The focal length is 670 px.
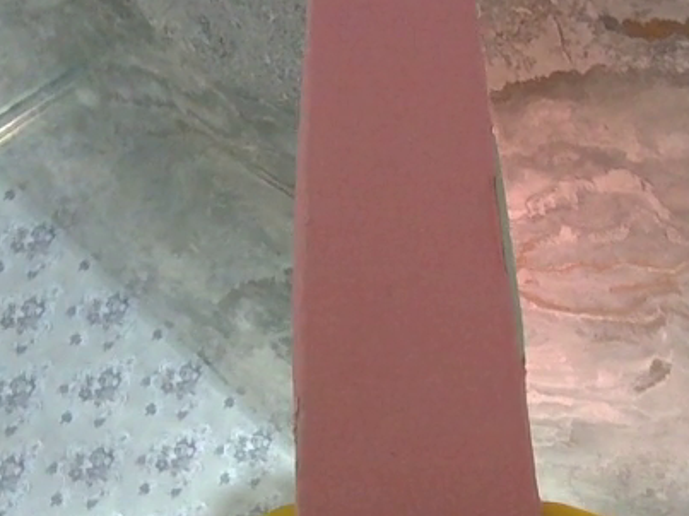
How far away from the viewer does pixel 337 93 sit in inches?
3.60

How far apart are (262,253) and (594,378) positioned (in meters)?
0.20

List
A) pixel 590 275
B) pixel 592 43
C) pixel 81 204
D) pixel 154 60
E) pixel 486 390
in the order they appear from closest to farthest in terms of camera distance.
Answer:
pixel 486 390 → pixel 592 43 → pixel 590 275 → pixel 154 60 → pixel 81 204

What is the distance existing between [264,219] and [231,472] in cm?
54.7

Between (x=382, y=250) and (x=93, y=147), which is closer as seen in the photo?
(x=382, y=250)

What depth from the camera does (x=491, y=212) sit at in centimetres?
8.4

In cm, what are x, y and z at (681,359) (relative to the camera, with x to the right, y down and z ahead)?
(9.4, 2.8, 17.6)

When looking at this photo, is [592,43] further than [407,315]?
Yes

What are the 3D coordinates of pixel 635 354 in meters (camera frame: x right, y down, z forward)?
(0.086, 0.029, 0.189)

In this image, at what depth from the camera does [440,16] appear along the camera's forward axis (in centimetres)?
9.5

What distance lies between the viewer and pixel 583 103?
140 millimetres

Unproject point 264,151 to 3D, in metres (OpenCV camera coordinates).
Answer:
(-0.031, -0.042, 0.272)

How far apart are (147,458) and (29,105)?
442 millimetres

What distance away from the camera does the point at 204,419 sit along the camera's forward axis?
803 mm

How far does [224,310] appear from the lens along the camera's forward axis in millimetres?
522

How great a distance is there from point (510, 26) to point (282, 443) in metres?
0.74

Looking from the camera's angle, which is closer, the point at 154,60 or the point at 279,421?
the point at 154,60

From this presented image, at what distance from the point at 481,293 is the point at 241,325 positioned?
452mm

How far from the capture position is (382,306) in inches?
3.14

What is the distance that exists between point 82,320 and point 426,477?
2.603ft

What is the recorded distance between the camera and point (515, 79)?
0.492ft

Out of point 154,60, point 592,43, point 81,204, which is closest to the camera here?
point 592,43

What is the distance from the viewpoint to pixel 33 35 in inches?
14.54
